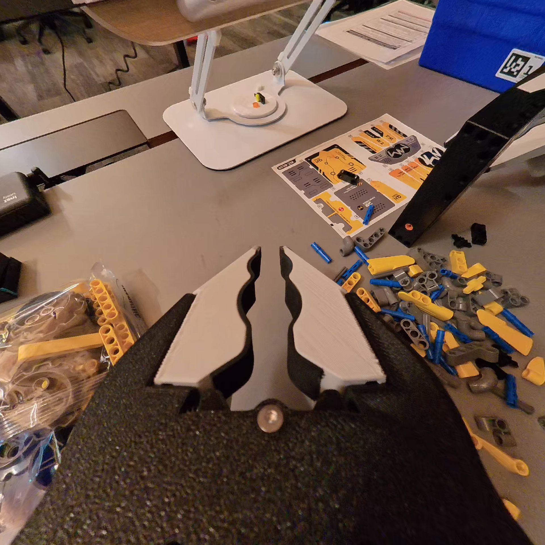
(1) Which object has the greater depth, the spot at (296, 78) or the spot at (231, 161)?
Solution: spot at (296, 78)
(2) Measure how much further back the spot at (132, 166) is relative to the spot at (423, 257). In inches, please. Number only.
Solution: 3.1
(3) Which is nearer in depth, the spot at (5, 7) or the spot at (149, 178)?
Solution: spot at (5, 7)
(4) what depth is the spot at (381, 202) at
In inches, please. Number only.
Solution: 9.5
